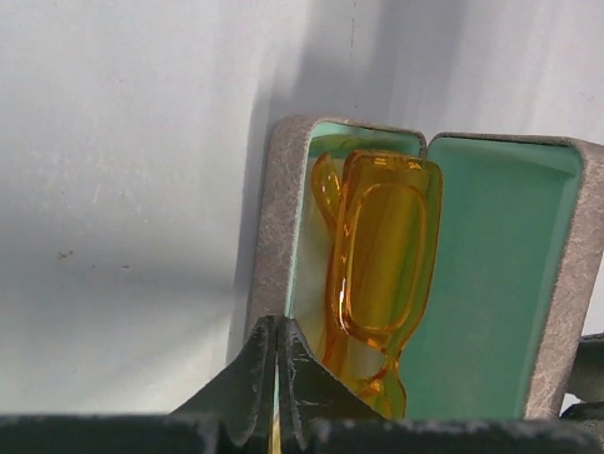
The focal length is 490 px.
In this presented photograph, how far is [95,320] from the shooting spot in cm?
12.0

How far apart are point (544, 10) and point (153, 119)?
0.240 m

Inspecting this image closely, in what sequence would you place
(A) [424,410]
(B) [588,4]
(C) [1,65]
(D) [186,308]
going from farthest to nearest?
(B) [588,4] > (A) [424,410] > (D) [186,308] > (C) [1,65]

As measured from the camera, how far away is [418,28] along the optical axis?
0.191m

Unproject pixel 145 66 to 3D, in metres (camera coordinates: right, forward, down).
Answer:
(-0.037, 0.115, -0.037)

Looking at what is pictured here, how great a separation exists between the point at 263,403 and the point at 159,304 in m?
0.062

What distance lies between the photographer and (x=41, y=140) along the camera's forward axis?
10.2cm

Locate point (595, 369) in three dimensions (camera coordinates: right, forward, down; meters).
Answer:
(0.098, 0.163, 0.048)

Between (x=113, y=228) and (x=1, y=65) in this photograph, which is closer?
(x=1, y=65)

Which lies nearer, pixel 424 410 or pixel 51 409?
pixel 51 409

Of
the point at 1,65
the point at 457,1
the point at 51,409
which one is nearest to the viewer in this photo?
the point at 1,65

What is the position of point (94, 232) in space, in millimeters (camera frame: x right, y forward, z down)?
(-50, 115, 1)

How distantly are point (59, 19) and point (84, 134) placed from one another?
0.076 ft

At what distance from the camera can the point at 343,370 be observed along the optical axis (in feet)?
0.557

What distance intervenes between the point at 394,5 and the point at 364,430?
17.3 cm

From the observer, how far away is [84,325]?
11.8 centimetres

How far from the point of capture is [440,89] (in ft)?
0.695

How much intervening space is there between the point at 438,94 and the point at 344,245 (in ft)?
0.301

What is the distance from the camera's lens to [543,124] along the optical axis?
0.307m

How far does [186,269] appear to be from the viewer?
0.137m

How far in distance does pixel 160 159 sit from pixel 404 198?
8.2 cm

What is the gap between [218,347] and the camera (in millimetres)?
153

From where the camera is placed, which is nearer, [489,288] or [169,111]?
[169,111]
